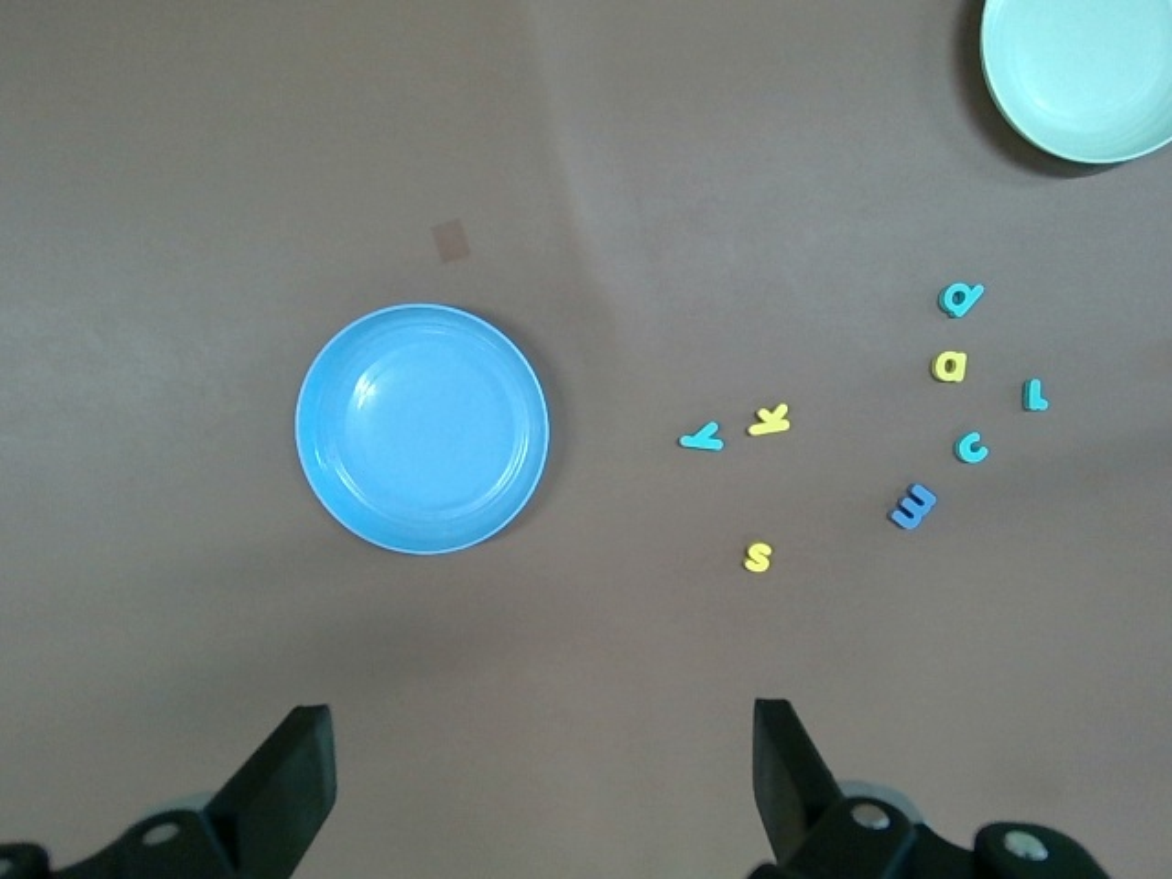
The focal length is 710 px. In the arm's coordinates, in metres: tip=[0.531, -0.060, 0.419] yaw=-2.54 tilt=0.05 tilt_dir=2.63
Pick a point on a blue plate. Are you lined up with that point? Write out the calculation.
Blue plate: at (422, 403)
Going straight down, the gripper lands at: (568, 454)
Gap right in the picture ≈ -0.117 m
Gap up in the picture ≈ 0.047 m
Picture right, in the arm's axes = (cos(yaw), sin(yaw)) = (cos(-2.54), sin(-2.54)) = (-0.824, -0.566)
Picture up, in the arm's axes = (-sin(yaw), cos(yaw)) = (0.566, -0.824)
Move = gap right × picture right + gap up × picture up = -0.117 × (-0.824, -0.566) + 0.047 × (0.566, -0.824) = (0.123, 0.027) m
New position = tip + move = (0.531, -0.060) + (0.123, 0.027) = (0.654, -0.033) m
Distance to move = √(0.123² + 0.027²) = 0.126 m
Lined up (within 0.02 m)? 0.126 ≥ 0.02, so no
